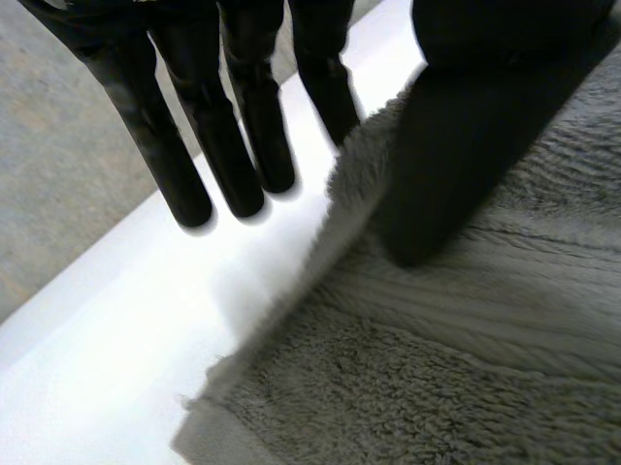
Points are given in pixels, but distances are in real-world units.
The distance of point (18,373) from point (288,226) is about 277 mm.
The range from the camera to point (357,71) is 405 mm.
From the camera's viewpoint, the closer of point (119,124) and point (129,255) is point (129,255).
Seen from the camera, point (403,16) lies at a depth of 467 mm.
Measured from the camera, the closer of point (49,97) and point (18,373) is point (18,373).
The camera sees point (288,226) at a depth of 252 mm.
